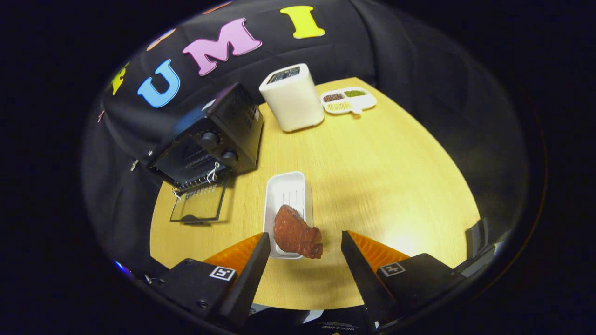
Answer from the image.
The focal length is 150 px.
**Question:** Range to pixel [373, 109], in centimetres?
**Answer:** around 35.2 centimetres

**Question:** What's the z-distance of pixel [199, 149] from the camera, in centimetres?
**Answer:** around 41.6 centimetres

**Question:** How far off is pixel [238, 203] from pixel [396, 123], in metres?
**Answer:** around 0.429 metres

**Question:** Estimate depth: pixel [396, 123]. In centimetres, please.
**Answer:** around 29.8 centimetres

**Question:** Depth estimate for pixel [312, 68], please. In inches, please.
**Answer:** around 22.8 inches

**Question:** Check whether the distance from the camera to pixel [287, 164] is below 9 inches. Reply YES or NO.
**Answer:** NO

